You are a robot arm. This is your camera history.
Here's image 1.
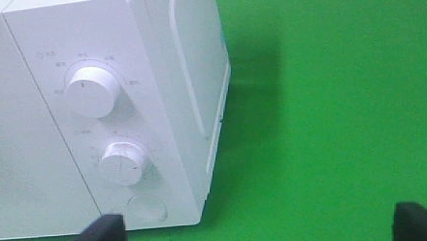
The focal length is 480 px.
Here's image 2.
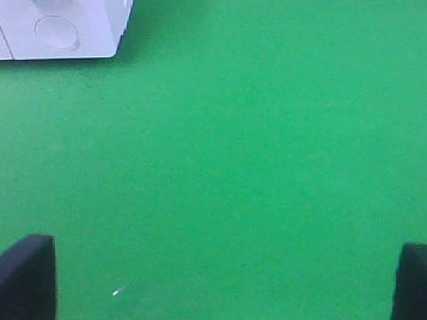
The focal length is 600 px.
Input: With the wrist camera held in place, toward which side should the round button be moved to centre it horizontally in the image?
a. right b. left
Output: a
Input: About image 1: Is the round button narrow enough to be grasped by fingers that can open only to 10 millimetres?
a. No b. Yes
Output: a
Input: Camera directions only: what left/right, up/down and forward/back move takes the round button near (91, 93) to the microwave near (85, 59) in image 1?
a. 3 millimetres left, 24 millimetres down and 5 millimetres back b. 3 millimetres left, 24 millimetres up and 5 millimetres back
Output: b
